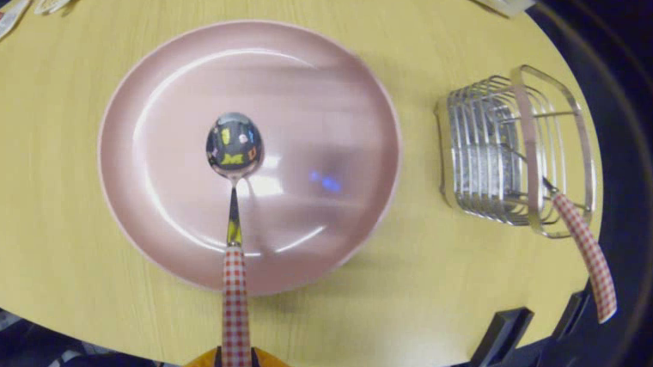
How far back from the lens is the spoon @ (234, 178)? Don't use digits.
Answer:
Eighteen centimetres
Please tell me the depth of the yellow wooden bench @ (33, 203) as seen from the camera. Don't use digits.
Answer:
Fifteen centimetres
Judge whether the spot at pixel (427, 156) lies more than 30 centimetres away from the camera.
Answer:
No
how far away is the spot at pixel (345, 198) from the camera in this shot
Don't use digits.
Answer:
Nineteen centimetres
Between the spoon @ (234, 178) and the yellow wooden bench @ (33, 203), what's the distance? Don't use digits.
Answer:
Twenty-one centimetres
